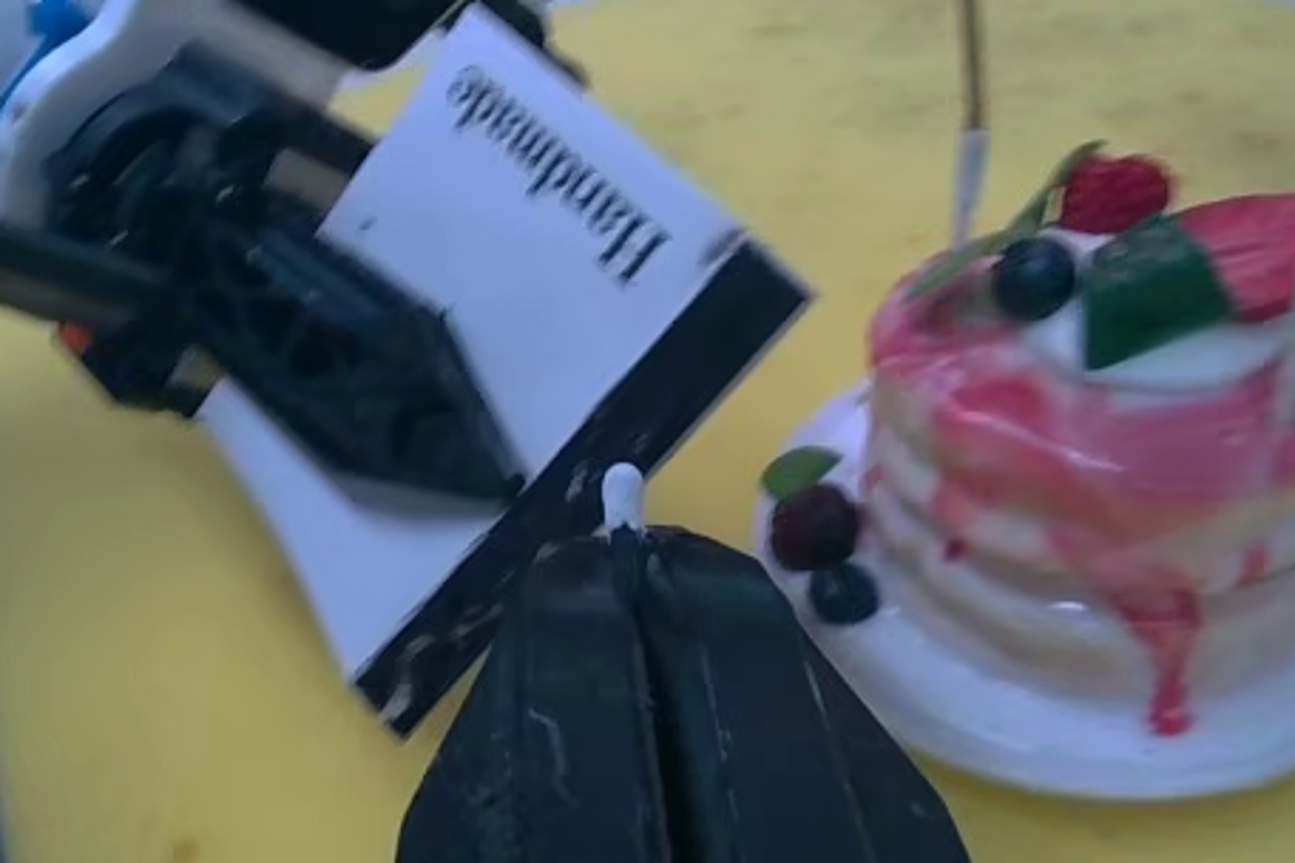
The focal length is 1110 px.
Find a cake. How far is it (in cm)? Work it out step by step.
Location: (1063, 535)
Edges: (1070, 157), (1091, 790)
Apparent size = sqrt((1091 - 1070)^2 + (790 - 157)^2) = 633 px
Physical size ≈ 11.3 cm
Depth = focal length * physical size / apparent size = 1110 * 11.3 / 633 = 19.8 cm
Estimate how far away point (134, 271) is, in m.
0.188
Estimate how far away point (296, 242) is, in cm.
18.1
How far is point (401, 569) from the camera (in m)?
0.164
